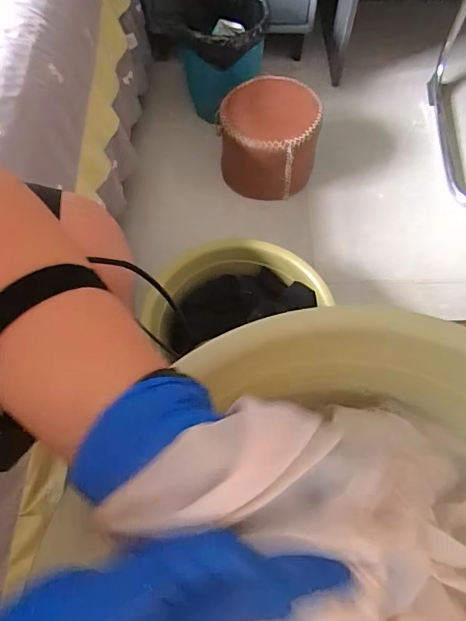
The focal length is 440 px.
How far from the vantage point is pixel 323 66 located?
1.283 meters

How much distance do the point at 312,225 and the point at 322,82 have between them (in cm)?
51.6

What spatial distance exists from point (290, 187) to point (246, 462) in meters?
0.993

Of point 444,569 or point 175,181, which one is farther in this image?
point 175,181

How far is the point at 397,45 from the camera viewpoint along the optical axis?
1391 mm

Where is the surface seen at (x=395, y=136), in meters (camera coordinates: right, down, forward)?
(0.449, -0.481, 1.203)

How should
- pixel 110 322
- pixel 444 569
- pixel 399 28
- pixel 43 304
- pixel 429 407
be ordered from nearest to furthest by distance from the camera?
pixel 43 304
pixel 110 322
pixel 444 569
pixel 429 407
pixel 399 28

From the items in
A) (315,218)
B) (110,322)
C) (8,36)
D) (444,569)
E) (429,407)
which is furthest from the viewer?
(315,218)

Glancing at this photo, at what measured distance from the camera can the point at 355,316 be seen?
0.338m

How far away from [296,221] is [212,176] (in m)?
0.248

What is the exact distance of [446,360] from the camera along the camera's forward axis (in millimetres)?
340

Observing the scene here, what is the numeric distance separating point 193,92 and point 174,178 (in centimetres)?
21.3

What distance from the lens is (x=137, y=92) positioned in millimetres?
1076

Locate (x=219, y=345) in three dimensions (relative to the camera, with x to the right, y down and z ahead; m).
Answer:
(-0.010, 0.026, 0.327)

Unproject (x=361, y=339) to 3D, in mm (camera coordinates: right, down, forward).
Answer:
(102, 23, 346)

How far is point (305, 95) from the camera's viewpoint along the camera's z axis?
999 mm

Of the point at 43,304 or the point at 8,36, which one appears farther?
the point at 8,36

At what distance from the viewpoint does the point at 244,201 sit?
1.146m

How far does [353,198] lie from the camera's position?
1135mm

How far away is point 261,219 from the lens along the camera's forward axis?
1.155m

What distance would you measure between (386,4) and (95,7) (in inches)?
38.21

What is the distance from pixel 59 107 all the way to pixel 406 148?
896 mm

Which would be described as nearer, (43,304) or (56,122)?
(43,304)
